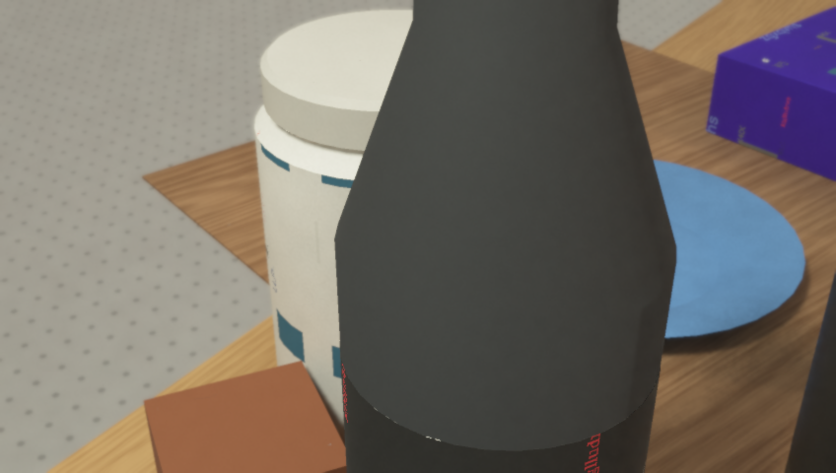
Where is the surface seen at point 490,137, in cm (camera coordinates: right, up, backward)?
(1.1, 1.4, -14.7)

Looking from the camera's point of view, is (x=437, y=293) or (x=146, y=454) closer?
(x=437, y=293)

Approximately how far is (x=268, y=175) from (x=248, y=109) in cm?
193.9

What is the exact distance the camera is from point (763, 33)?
0.659m

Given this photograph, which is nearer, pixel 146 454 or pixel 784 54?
pixel 146 454

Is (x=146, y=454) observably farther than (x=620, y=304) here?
Yes

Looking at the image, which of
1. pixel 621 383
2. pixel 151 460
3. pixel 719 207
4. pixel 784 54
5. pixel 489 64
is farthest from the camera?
pixel 784 54

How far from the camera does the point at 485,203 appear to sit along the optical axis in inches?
5.86

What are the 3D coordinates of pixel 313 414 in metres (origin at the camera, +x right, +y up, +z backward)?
(-0.028, -0.049, -0.275)

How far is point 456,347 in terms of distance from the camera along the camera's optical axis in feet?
0.509

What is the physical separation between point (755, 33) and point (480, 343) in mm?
568

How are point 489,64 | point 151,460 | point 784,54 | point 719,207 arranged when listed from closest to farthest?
point 489,64
point 151,460
point 719,207
point 784,54

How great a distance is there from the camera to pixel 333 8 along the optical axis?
2738mm

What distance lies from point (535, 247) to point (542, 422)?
3.1cm

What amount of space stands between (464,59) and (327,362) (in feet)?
0.530

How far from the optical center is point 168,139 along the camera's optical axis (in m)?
2.047

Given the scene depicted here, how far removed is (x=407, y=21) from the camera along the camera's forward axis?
298 mm

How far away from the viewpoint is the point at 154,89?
226.8cm

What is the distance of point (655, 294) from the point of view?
161 mm

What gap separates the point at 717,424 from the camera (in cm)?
33.6

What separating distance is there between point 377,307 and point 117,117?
6.865ft

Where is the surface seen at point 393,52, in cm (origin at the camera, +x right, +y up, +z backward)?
(-0.7, 5.1, -27.7)

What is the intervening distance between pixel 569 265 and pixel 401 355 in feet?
0.102
